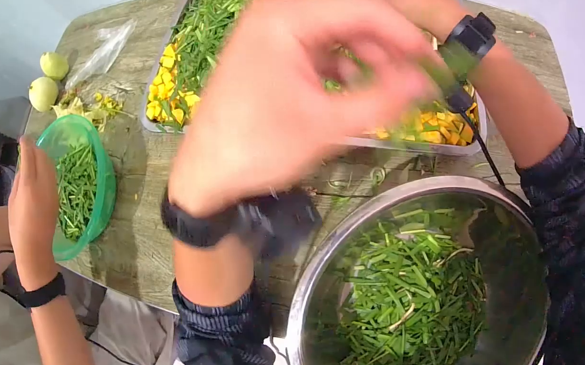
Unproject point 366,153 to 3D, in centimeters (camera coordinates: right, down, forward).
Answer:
(9.8, -3.8, 37.9)

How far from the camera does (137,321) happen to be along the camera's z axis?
1.594ft

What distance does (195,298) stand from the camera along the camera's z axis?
24.6 cm

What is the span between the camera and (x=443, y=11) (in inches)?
7.71

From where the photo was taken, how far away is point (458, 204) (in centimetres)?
37.2

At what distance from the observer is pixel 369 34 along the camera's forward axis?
0.109 metres

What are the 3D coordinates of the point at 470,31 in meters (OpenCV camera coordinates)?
(0.148, -0.123, 0.187)

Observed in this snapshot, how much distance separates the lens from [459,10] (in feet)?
0.634

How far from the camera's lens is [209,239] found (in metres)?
0.187

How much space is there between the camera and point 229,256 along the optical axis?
226 millimetres

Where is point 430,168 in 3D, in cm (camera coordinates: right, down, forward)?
(18.7, -1.6, 36.7)

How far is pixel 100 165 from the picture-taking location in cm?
35.3
